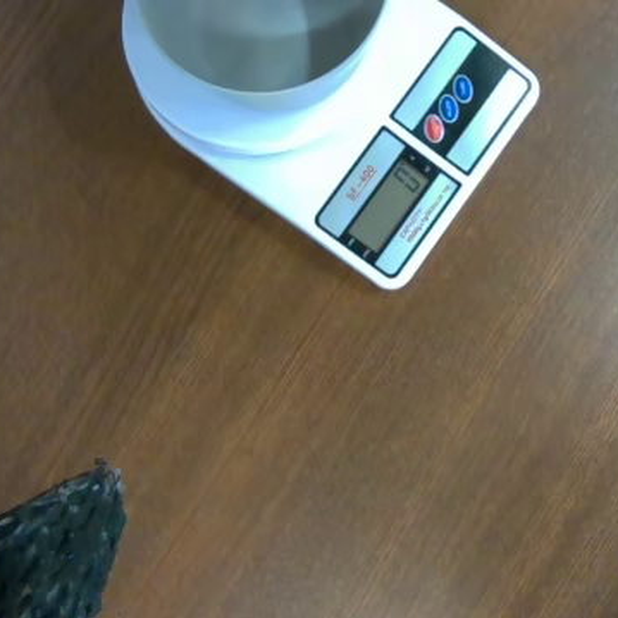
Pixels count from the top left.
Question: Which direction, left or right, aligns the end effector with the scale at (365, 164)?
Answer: Left

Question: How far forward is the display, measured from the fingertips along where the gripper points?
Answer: 24.2 centimetres

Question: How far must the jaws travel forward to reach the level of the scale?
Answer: 24.6 centimetres

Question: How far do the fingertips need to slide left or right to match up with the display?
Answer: 0.5 centimetres right

